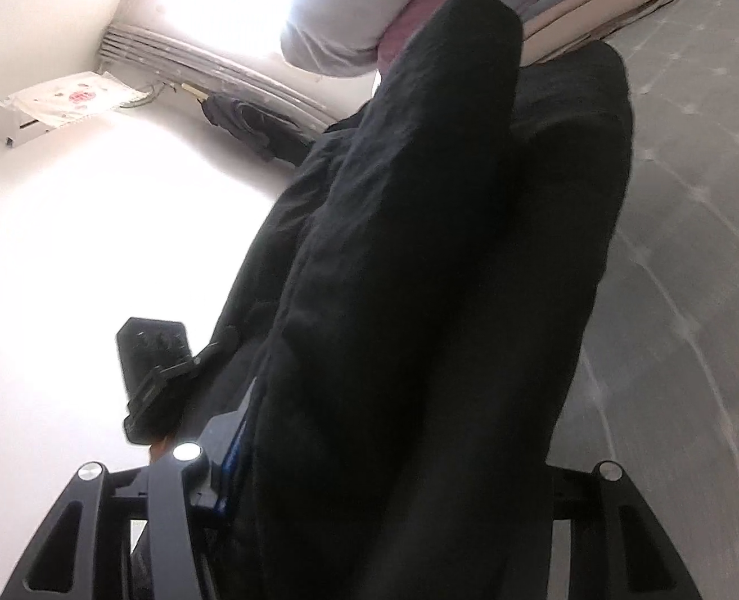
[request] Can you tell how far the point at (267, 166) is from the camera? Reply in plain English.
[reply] The camera sees the point at (267, 166) at a depth of 208.5 cm.
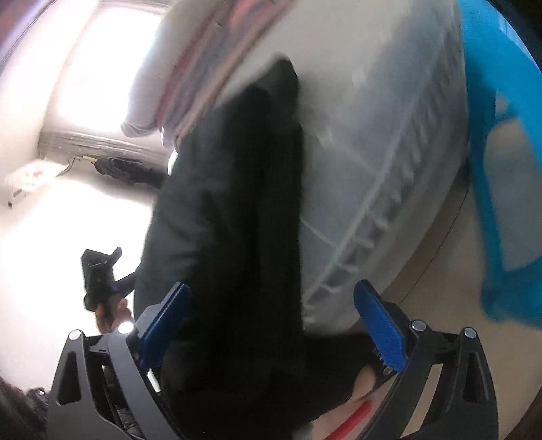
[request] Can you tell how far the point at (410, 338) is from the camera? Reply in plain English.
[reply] The camera sees the point at (410, 338) at a depth of 6.0 cm.
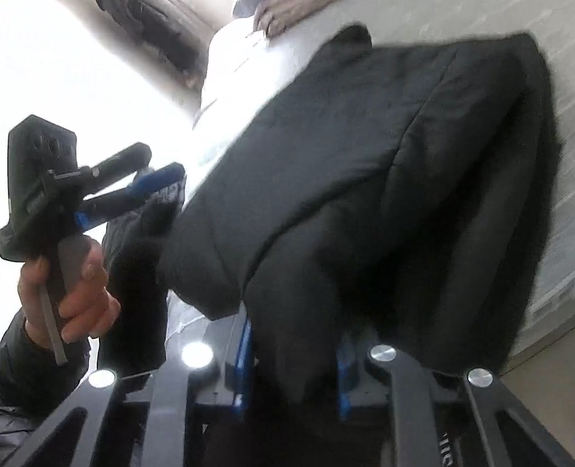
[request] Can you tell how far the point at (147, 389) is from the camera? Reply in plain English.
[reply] The camera sees the point at (147, 389) at a depth of 7.5 cm.
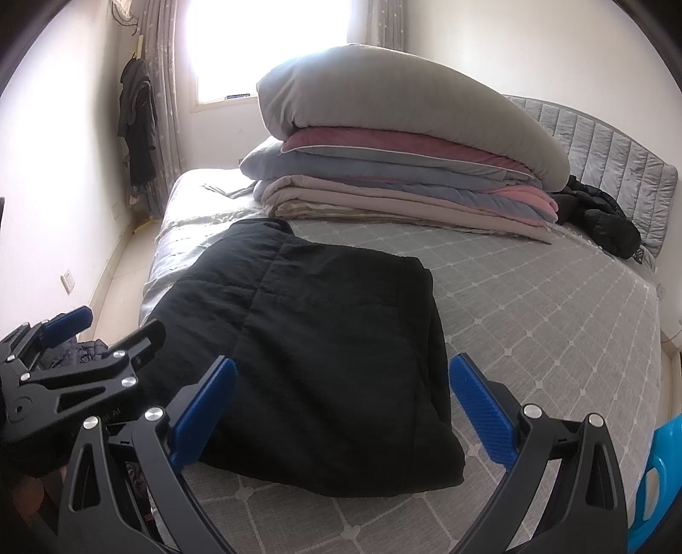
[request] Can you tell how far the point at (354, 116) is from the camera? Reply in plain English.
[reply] The camera sees the point at (354, 116) at a depth of 50.0 cm.
